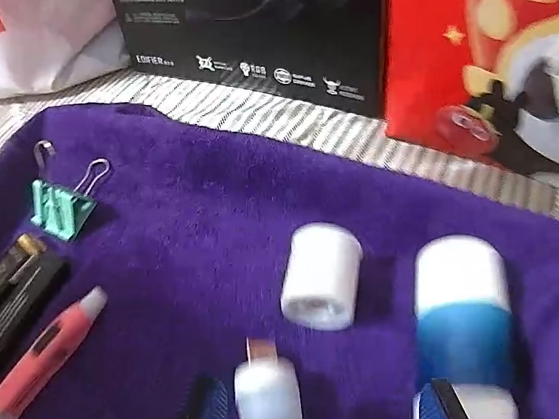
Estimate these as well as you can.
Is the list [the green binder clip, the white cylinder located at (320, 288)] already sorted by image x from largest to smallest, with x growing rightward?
no

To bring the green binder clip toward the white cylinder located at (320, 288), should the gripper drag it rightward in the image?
yes

